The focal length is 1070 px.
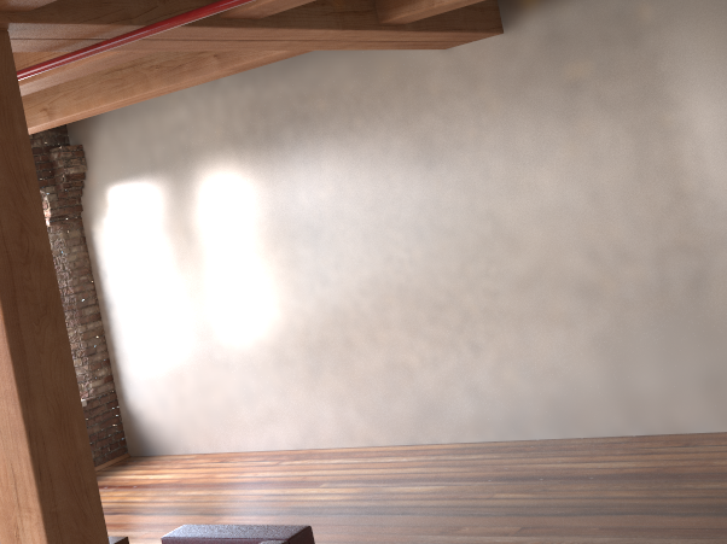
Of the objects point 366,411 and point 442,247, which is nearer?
point 442,247

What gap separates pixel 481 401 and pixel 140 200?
3.87 meters

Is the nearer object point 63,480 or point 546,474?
point 63,480

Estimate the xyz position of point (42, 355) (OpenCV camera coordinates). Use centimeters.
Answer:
(-127, 33, 432)

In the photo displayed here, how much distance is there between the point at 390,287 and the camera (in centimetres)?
882

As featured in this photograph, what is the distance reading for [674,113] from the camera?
23.8 ft

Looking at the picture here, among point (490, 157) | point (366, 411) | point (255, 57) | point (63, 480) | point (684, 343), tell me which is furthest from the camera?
point (366, 411)

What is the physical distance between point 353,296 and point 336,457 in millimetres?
1344

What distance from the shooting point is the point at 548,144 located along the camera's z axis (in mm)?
7821

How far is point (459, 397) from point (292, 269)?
6.09 ft

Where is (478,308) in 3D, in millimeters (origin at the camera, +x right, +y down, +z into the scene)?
(901, 279, 8400)

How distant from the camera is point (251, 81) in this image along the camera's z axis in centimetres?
924

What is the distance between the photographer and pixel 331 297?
30.1 feet

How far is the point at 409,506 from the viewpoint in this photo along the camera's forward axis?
290 inches

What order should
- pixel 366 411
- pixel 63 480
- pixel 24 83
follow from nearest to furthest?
pixel 63 480, pixel 24 83, pixel 366 411

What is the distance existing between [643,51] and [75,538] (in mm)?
4978

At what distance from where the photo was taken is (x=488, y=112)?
8.05m

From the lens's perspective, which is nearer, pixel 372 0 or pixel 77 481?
pixel 77 481

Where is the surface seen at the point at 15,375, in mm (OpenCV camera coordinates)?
(-1339, 394, 4209)

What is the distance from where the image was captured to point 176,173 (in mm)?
9911

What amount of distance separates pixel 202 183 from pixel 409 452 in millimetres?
3076

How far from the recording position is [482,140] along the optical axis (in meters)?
8.11

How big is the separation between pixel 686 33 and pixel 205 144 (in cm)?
445
